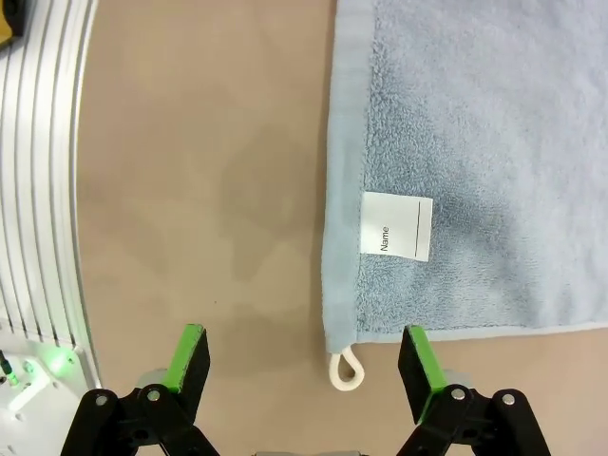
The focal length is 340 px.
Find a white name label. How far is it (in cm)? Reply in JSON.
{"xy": [398, 227], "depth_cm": 16.5}
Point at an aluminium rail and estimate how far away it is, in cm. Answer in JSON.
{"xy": [43, 171], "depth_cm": 28.4}
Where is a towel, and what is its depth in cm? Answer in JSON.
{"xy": [475, 142], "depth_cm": 15.5}
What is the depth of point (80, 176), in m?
0.154
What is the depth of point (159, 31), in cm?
13.8
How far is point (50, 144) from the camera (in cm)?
27.8
